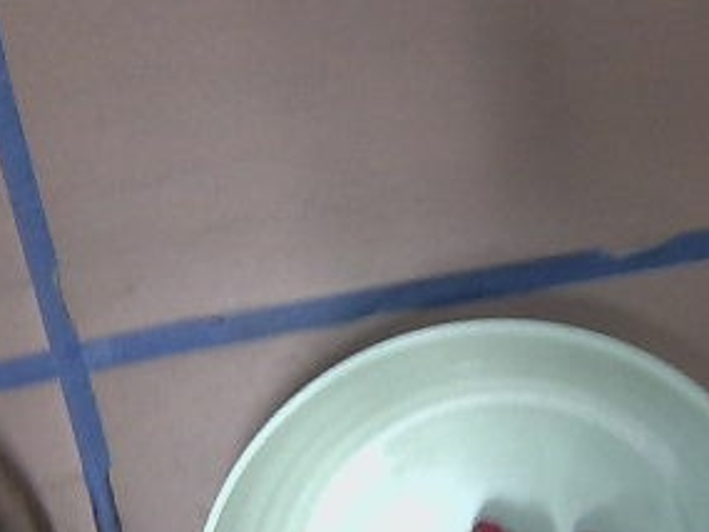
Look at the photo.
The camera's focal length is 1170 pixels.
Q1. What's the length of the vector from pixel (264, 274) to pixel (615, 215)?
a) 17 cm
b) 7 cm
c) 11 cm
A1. c) 11 cm

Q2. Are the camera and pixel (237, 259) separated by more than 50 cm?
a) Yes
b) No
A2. b) No

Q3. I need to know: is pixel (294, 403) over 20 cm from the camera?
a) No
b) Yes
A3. b) Yes

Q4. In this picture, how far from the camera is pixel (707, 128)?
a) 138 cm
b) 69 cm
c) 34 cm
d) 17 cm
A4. c) 34 cm

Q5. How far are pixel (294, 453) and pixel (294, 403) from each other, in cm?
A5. 2 cm.

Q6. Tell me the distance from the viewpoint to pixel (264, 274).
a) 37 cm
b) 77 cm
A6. a) 37 cm

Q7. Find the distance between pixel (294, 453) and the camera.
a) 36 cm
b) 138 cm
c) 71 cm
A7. a) 36 cm

